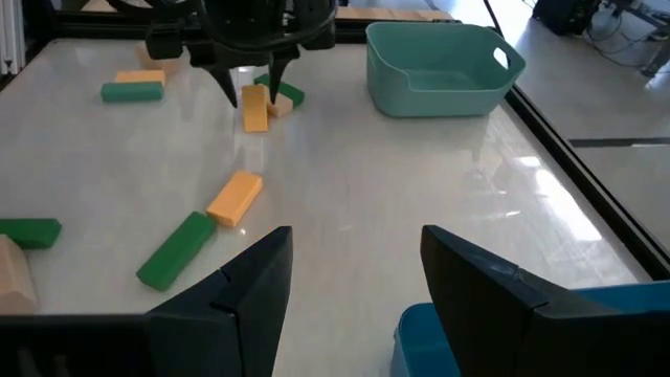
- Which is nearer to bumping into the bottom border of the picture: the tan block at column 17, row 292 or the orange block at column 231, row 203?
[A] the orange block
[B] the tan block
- [B] the tan block
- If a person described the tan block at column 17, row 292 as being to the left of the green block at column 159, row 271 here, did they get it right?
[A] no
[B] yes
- [B] yes
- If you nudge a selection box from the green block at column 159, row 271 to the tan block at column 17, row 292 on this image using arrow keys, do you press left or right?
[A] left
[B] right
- [A] left
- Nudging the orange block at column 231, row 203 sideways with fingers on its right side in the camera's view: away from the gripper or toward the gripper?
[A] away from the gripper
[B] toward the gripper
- [A] away from the gripper
